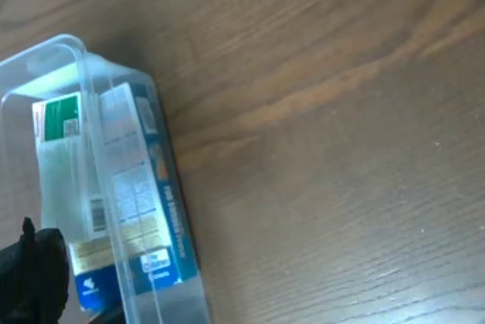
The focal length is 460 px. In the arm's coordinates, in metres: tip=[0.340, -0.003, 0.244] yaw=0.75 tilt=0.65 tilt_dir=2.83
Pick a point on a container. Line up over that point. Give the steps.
Container: at (53, 70)
Going straight down, the gripper lands at: (416, 192)
Error right in the picture ≈ -0.279 m
Error up in the picture ≈ 0.096 m
Picture right, in the arm's axes = (cos(yaw), sin(yaw)) = (cos(0.75), sin(0.75)) = (0.732, 0.682)
Picture up, in the arm's axes = (-sin(yaw), cos(yaw)) = (-0.682, 0.732)
Move = error right × picture right + error up × picture up = -0.279 × (0.732, 0.682) + 0.096 × (-0.682, 0.732) = (-0.270, -0.120) m
New position = tip + move = (0.340, -0.003) + (-0.270, -0.120) = (0.070, -0.123) m
Distance to move = √((-0.270)² + (-0.120)²) = 0.295 m
Already lined up (within 0.02 m)? 0.295 ≥ 0.02, so no
